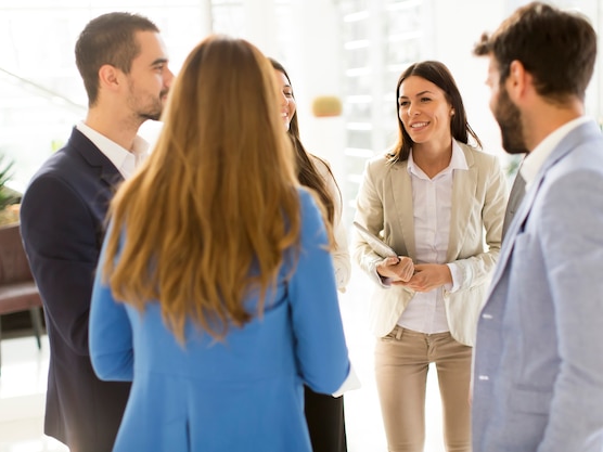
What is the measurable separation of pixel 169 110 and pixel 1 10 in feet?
11.8

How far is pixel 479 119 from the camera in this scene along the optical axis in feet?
17.5

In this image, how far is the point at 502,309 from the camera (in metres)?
1.55

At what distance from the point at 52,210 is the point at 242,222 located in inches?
22.9

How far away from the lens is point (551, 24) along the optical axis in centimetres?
151

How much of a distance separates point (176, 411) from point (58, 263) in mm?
483

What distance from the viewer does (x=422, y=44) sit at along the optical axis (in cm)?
568

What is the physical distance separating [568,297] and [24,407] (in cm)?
361

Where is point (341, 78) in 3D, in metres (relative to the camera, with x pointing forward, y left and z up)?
(6.17, -0.32, 1.20)

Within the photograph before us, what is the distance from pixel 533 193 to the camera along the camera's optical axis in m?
1.49

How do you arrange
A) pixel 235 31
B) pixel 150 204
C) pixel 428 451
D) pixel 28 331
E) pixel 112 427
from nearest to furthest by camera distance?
pixel 150 204
pixel 112 427
pixel 428 451
pixel 28 331
pixel 235 31

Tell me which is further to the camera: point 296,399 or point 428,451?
point 428,451

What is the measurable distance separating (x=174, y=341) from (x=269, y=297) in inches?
8.2

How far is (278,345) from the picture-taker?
146 centimetres

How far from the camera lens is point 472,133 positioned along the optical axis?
9.46 feet

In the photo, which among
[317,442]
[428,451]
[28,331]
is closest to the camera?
[317,442]

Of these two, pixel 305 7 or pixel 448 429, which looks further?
pixel 305 7

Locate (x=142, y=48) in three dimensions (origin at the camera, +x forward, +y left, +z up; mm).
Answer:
(2035, 428, 479)

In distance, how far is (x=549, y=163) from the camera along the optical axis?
1.48m

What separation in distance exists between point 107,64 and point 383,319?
129 centimetres

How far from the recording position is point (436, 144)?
2.70 meters

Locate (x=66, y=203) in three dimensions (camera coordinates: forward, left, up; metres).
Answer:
(1.75, 0.54, 0.05)
